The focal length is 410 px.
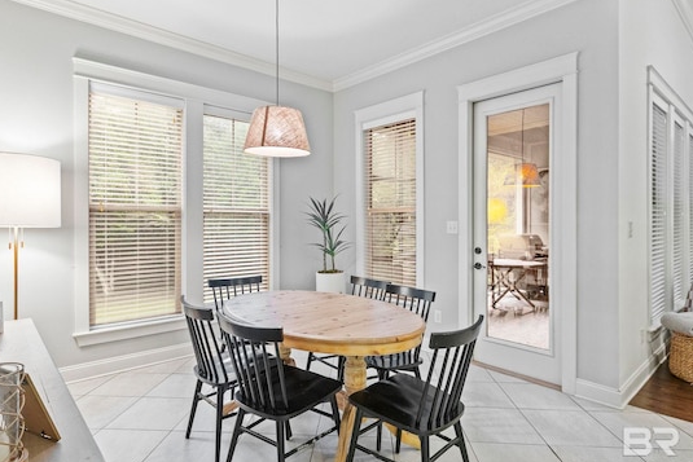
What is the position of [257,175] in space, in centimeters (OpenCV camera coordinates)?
(-94, -58, 428)

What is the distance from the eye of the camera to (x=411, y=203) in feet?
13.8

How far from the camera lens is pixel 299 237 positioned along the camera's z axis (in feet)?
15.0

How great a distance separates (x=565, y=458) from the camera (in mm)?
2187

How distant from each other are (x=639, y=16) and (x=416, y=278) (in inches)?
106

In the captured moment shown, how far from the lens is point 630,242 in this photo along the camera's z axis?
9.67 feet

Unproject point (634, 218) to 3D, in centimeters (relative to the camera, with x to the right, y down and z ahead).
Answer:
(207, -9, 300)

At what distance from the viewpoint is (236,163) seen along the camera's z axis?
13.5ft

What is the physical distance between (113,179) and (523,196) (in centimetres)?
335

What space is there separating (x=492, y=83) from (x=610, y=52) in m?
0.84

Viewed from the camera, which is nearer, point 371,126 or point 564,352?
point 564,352

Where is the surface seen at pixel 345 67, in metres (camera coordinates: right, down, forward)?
(-0.02, -1.75, 4.42)

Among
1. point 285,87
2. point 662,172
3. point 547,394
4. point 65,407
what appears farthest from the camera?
point 285,87

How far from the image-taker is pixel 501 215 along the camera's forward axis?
3.50m

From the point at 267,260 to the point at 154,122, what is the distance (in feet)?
5.61

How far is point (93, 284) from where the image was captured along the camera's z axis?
10.7ft

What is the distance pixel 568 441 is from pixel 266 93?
12.8 ft

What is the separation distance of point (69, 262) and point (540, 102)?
3.83m

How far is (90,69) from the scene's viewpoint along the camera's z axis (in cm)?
317

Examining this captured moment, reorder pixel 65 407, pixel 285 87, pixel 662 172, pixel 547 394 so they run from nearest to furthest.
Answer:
1. pixel 65 407
2. pixel 547 394
3. pixel 662 172
4. pixel 285 87

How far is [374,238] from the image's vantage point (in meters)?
4.56

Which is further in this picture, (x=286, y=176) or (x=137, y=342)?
(x=286, y=176)
